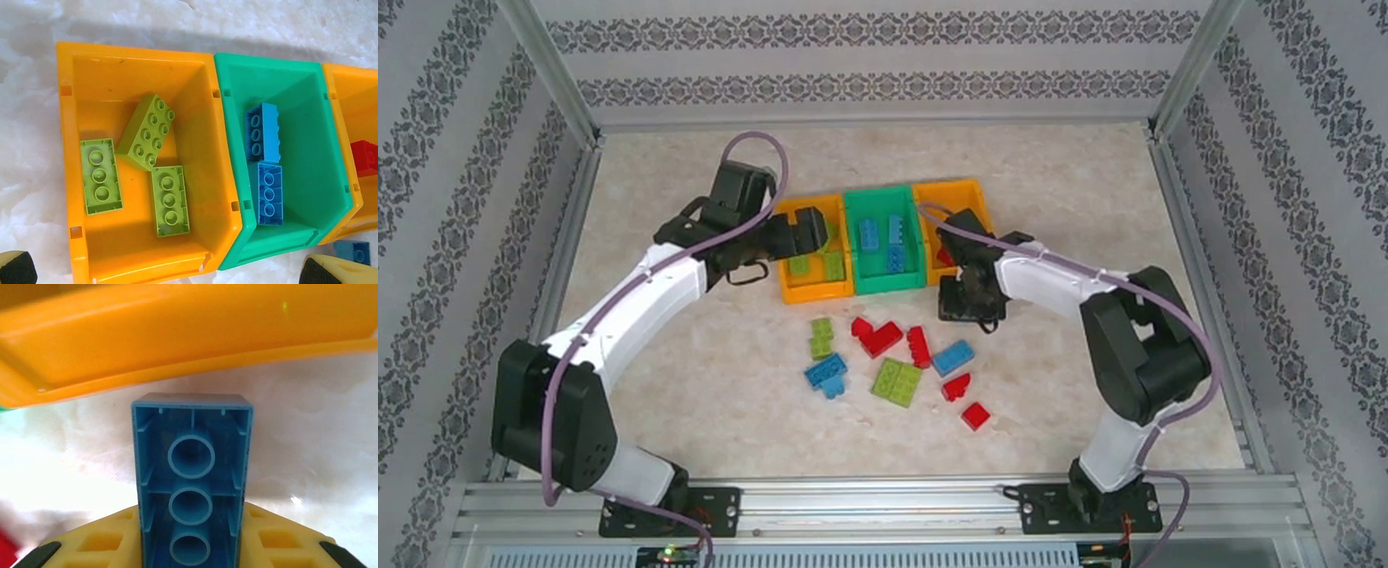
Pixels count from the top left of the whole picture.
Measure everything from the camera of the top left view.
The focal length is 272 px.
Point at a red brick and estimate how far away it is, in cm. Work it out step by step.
Position in the image: (367, 157)
Opposite edges: (363, 140), (370, 175)
Size in pixels = √((370 - 363)² + (175 - 140)²) = 36 px
Real size ≈ 3.9 cm
Depth = focal length × real size / size in pixels = 272 × 3.9 / 36 = 29.5 cm
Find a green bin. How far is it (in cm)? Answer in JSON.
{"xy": [334, 172], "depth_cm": 24.7}
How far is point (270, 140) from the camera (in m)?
0.280
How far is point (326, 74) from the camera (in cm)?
25.9
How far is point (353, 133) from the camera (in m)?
0.341
